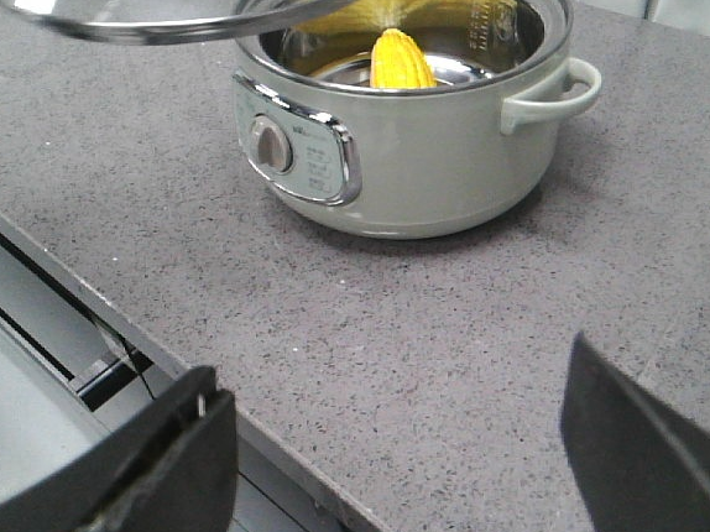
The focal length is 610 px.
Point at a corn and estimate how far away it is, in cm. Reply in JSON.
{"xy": [400, 66], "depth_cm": 46.0}
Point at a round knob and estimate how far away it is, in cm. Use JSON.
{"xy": [272, 146], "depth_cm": 39.6}
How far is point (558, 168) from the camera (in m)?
0.515
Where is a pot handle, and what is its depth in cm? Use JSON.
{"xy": [520, 109], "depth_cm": 36.6}
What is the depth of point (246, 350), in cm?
38.7
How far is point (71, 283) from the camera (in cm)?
45.3
